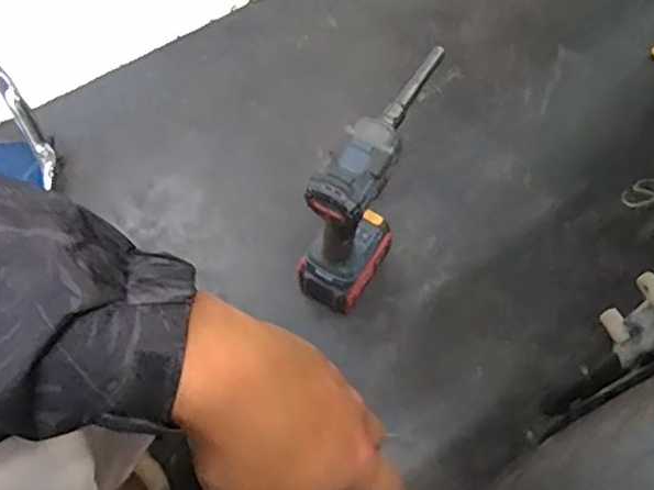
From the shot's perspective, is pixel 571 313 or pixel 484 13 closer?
pixel 571 313

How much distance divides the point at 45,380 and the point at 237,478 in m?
0.090

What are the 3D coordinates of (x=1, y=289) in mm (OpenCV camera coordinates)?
(-116, 16, 239)

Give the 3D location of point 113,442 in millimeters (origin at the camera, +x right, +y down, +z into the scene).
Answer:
(-178, 166, 559)

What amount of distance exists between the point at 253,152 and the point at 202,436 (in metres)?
0.727

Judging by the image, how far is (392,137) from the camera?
67.5cm

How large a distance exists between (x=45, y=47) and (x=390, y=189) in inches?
44.19

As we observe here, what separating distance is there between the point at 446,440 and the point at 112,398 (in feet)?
1.996

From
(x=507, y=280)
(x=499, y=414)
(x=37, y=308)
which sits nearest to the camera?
(x=37, y=308)

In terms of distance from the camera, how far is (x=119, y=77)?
100.0 centimetres

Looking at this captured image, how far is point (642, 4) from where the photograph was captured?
1.104 m

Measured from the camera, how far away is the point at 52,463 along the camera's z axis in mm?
380

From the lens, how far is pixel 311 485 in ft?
0.977

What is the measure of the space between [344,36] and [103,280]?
0.860m

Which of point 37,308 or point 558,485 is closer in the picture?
point 37,308

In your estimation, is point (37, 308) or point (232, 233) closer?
point (37, 308)

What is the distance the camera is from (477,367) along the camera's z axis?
0.825m

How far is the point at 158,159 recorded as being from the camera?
3.056ft

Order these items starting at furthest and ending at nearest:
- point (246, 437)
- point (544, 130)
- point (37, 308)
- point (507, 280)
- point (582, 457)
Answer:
1. point (544, 130)
2. point (507, 280)
3. point (582, 457)
4. point (246, 437)
5. point (37, 308)

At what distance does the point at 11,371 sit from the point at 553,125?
93.5cm

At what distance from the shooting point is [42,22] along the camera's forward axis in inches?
63.83

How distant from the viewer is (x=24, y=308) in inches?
9.31

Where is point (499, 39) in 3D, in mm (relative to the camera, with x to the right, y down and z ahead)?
(287, -342, 1072)
